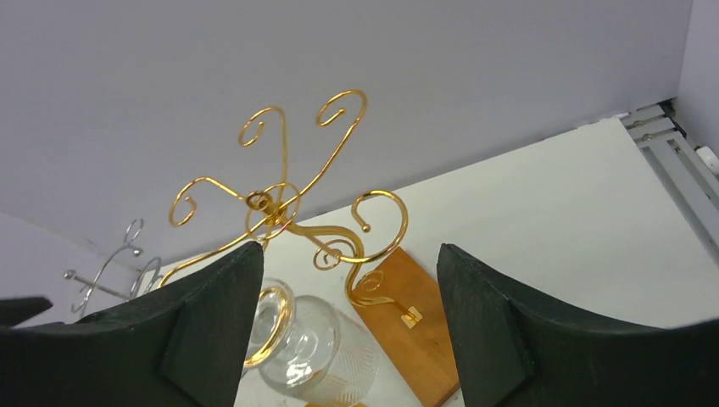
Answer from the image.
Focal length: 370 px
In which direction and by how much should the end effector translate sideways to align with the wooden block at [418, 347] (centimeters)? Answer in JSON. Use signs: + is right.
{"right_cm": 8.6}

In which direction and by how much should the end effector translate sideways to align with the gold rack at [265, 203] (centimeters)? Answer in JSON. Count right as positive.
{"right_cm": -7.0}

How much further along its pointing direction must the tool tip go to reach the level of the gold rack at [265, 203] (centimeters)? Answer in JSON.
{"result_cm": 10.8}

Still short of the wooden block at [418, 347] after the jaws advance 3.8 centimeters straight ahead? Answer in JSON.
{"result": true}

